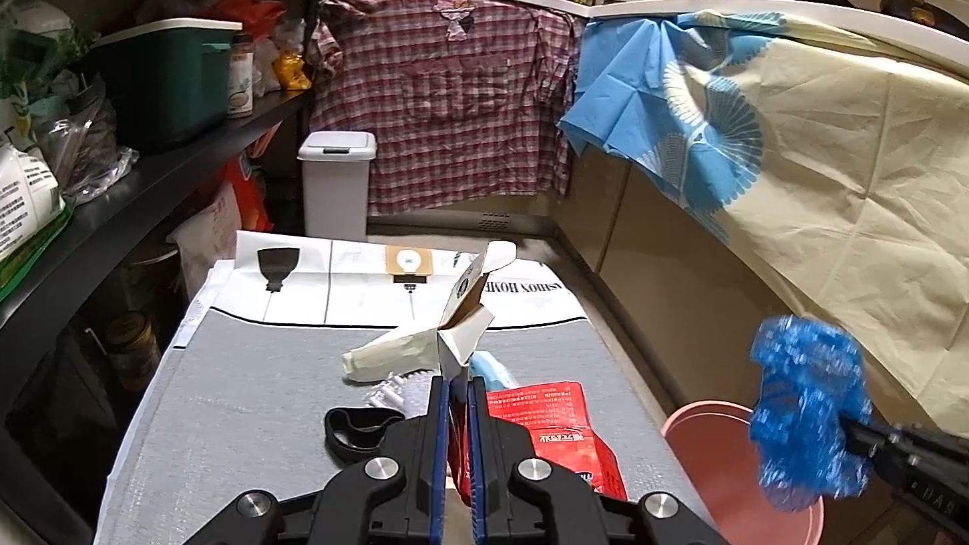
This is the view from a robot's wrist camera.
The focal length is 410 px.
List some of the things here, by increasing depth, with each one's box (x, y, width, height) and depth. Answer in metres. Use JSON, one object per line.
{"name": "red snack package", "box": [487, 381, 141, 120], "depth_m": 0.157}
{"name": "black plastic object", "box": [323, 407, 81, 57], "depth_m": 0.280}
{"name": "green plastic bin", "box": [81, 18, 161, 134], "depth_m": 0.351}
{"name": "black plastic object", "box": [257, 247, 43, 46], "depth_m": 0.462}
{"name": "red snack package", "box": [222, 153, 50, 79], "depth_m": 0.732}
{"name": "white trash can", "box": [298, 131, 78, 110], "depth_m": 0.947}

